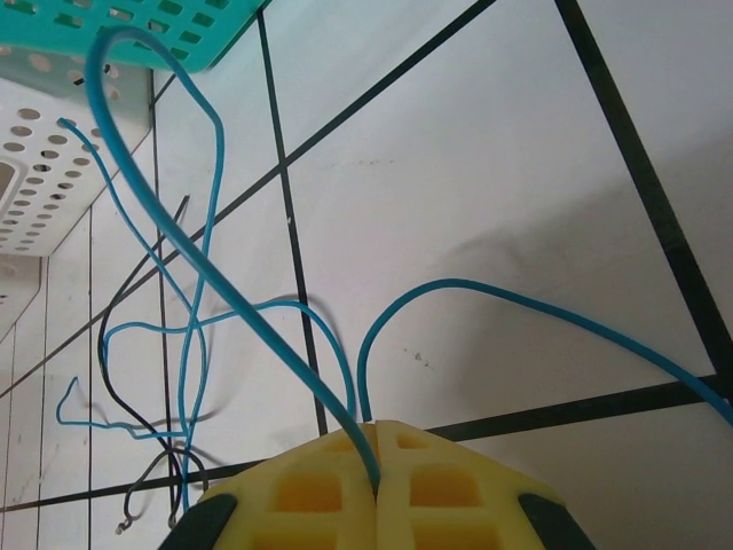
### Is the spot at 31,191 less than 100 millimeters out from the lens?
no

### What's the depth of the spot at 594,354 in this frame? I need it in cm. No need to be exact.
approximately 9 centimeters

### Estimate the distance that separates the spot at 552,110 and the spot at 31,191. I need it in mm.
approximately 298 millimeters

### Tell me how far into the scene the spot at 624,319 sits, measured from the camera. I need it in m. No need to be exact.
approximately 0.09 meters

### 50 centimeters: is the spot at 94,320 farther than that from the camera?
no

